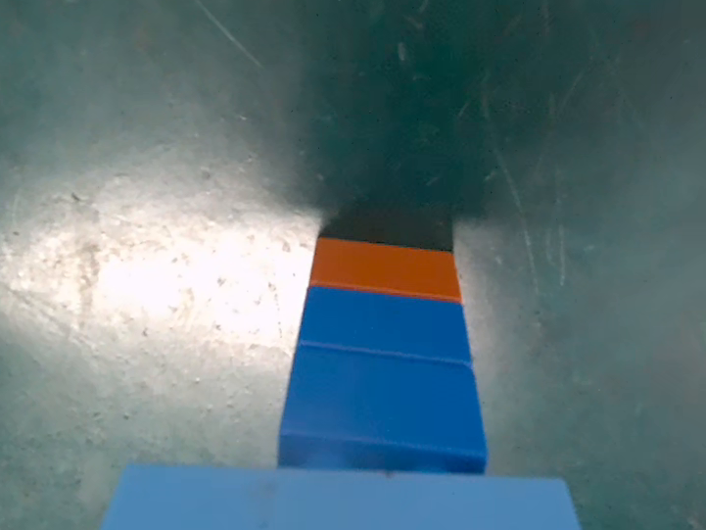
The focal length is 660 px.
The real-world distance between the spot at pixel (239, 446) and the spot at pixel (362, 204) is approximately 7.5 cm.
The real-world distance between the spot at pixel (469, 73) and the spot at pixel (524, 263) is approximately 4.3 cm.
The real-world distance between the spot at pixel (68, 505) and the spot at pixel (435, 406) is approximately 13.3 cm.
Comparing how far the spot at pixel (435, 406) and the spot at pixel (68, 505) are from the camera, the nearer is the spot at pixel (435, 406).
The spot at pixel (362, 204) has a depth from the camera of 14.8 cm.
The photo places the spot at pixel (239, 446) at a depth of 18.1 cm.
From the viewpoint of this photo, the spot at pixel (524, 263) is 15.3 cm away.
